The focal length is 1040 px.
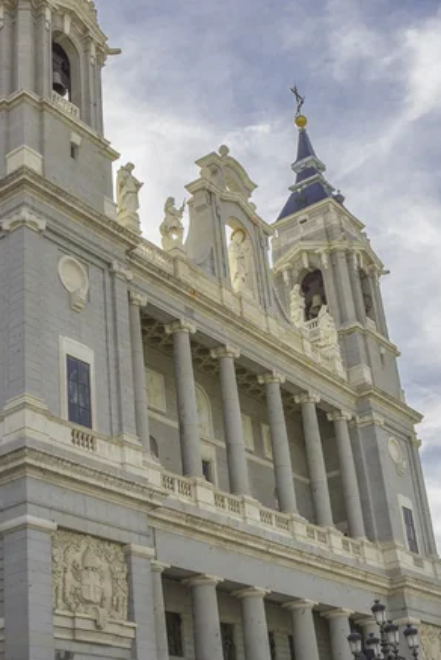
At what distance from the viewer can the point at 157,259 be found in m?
33.7

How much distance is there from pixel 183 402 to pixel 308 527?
285 inches

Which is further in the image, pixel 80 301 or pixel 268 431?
pixel 268 431

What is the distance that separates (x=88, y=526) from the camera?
25.3 metres

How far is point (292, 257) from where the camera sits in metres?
49.2

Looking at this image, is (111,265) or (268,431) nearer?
(111,265)

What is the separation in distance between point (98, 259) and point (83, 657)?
1149cm

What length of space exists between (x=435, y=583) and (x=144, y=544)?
19816 mm

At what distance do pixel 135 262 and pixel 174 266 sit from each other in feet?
7.91

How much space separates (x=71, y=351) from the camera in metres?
27.6

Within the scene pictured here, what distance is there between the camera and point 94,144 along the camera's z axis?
32.3 meters

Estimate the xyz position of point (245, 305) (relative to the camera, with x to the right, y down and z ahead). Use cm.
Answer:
(90, -87, 3772)

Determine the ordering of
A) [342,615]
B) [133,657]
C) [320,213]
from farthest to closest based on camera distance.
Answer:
1. [320,213]
2. [342,615]
3. [133,657]

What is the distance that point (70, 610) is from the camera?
942 inches

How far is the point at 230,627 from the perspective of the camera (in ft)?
113

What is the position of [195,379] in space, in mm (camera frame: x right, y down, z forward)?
(-907, 1813, 37792)

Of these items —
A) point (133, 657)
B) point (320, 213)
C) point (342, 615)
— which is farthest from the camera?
point (320, 213)

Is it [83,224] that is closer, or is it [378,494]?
[83,224]

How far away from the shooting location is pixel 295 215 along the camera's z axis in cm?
5064

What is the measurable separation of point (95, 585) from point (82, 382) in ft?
18.2

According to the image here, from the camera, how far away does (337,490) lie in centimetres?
4283

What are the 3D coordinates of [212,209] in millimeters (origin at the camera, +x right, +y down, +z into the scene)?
(-307, -4433, 38470)

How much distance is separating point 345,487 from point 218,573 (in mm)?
11982
